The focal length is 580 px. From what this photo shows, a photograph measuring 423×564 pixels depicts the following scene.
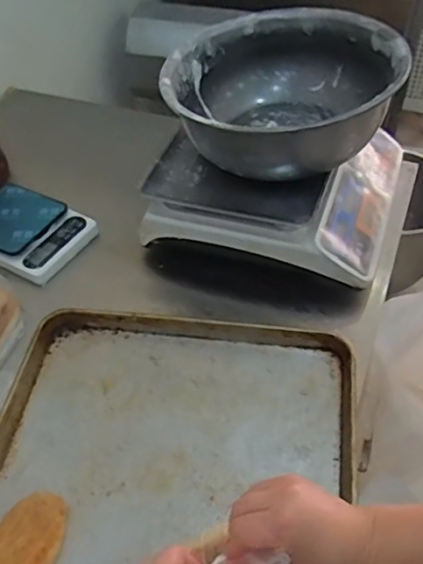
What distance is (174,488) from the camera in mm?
635

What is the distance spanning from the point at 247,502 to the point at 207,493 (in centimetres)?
20.8

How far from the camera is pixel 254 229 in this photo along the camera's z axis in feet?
2.561

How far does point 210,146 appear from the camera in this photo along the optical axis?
0.761m

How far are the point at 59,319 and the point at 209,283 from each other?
229 millimetres

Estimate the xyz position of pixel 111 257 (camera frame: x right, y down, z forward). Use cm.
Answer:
(-15.1, -3.5, 88.1)

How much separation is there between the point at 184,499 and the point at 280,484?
0.226 meters

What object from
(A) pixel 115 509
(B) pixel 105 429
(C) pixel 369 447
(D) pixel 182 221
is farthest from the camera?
(C) pixel 369 447

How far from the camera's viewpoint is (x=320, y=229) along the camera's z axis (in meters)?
0.782

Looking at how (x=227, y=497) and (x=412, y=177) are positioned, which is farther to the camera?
(x=412, y=177)

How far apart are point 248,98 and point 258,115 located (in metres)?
0.029

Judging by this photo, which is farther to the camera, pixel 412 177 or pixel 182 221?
pixel 412 177

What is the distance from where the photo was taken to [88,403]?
716 millimetres

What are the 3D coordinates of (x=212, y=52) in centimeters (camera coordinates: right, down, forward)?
(0.1, -33.5, 88.6)

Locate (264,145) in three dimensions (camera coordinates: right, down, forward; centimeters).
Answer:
(6.5, -16.5, 72.8)

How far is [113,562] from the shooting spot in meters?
0.577

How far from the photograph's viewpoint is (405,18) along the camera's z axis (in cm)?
171.0

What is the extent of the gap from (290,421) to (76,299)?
0.349 m

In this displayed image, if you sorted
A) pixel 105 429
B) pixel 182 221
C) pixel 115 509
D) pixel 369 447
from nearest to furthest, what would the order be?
pixel 115 509 < pixel 105 429 < pixel 182 221 < pixel 369 447

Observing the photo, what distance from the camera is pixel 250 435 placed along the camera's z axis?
26.48 inches

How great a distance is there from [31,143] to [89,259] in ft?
1.010

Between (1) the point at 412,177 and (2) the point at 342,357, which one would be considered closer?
(2) the point at 342,357

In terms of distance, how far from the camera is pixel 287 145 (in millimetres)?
749
